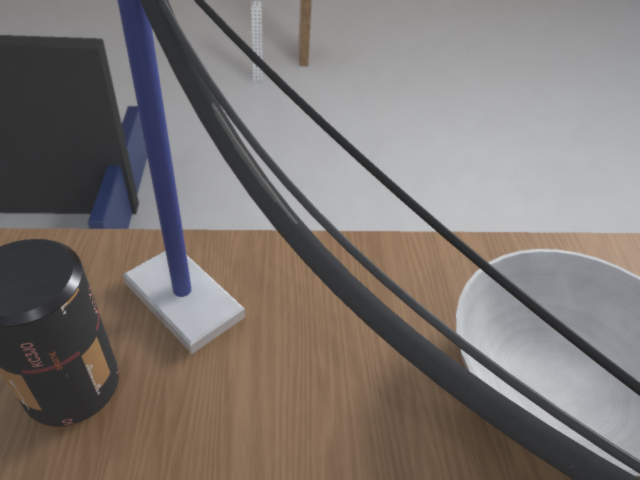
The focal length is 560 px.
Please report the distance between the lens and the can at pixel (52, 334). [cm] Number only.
31.8
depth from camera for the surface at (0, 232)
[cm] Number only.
50.8
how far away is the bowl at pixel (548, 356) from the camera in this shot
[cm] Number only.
44.6
